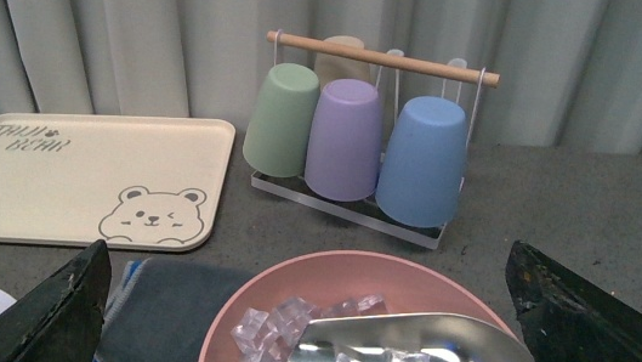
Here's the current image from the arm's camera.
The pink bowl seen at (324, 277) closer than 500 mm to the fingertips? Answer: Yes
The grey cloth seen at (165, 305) closer than 600 mm to the fingertips? Answer: Yes
